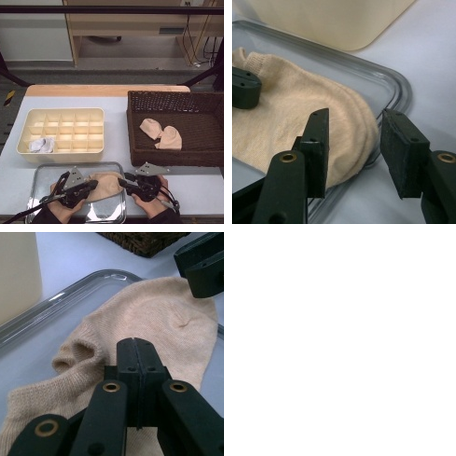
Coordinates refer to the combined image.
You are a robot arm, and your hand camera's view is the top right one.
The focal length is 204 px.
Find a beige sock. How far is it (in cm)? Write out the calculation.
Location: (282, 112)
Opposite edges: (259, 169), (304, 70)
Size in the image = √((304 - 259)² + (169 - 70)²) = 109 px
True size ≈ 7.4 cm
Depth = focal length × true size / size in the image = 204 × 7.4 / 109 = 13.8 cm
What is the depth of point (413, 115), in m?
0.139
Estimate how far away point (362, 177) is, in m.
0.121
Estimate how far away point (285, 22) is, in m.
0.229
